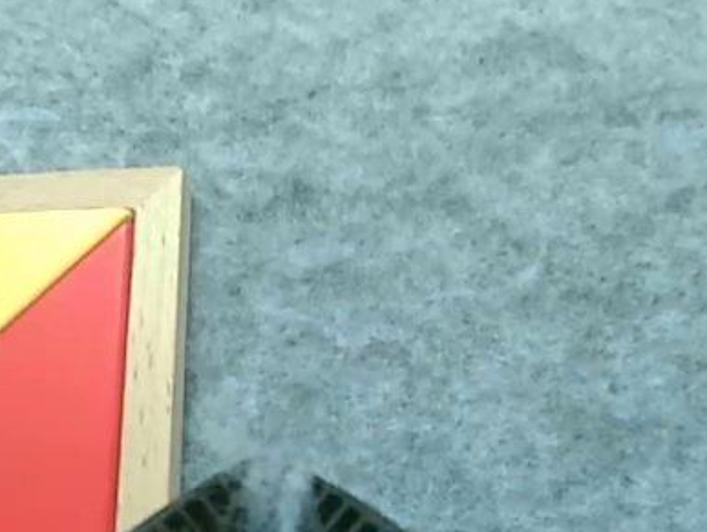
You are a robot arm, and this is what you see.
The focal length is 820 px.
[request] At what distance from the camera does the spot at (311,200) appear?
[reply] The spot at (311,200) appears at a camera distance of 17.7 centimetres.
[request] Report the point-to-point distance between the spot at (506,320) and the spot at (543,516).
[reply] From the spot at (506,320) to the spot at (543,516) it is 3.9 centimetres.
[request] Depth of the spot at (6,399) from the viewer?
[reply] In this image, the depth of the spot at (6,399) is roughly 15.1 centimetres.
[request] Give the depth of the spot at (543,516) relative to the camera.
[reply] The distance from the camera to the spot at (543,516) is 15.1 centimetres.
[request] Depth estimate for the spot at (10,426), please.
[reply] The depth at the spot at (10,426) is 14.9 centimetres.
